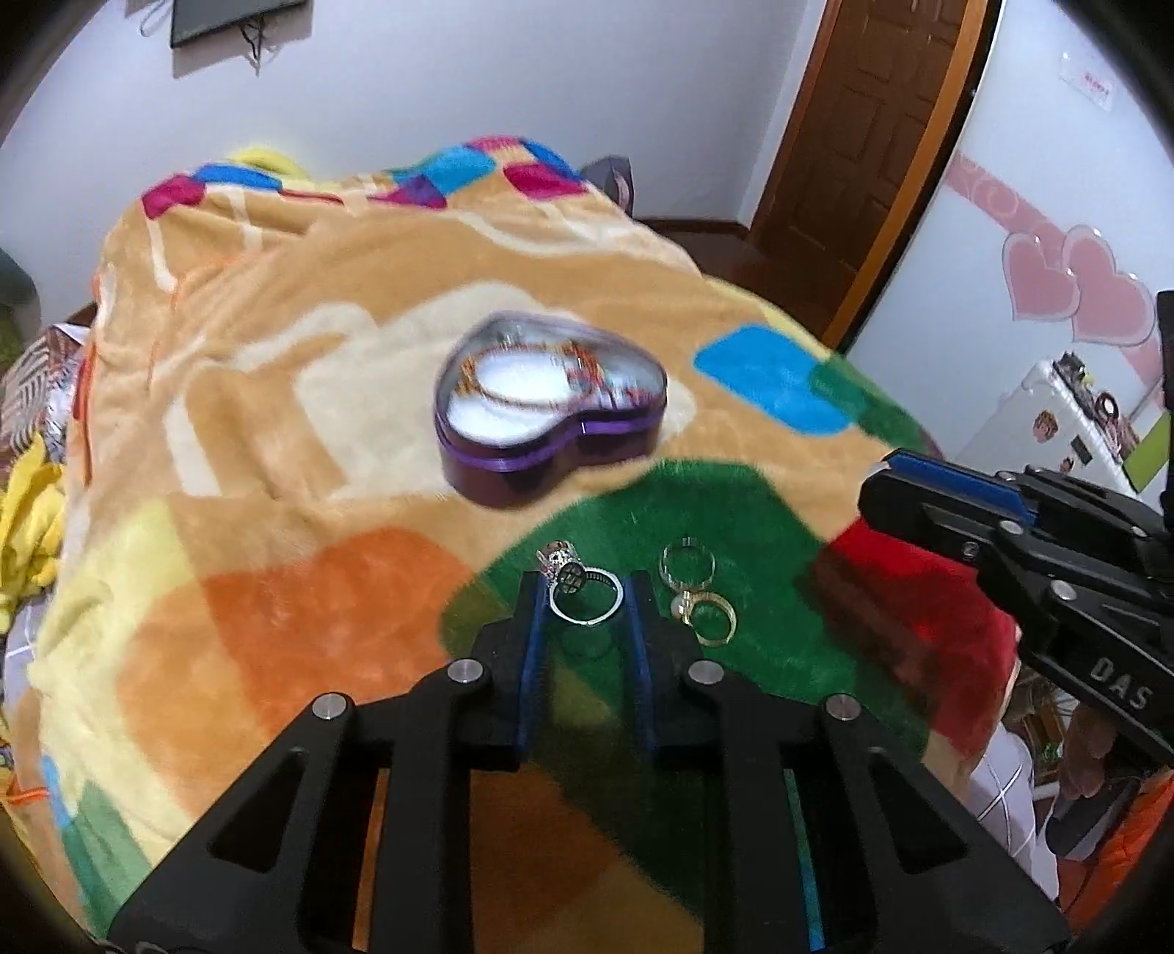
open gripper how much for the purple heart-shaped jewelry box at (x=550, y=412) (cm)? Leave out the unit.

9

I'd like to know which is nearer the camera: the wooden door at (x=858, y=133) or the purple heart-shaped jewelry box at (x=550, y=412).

purple heart-shaped jewelry box

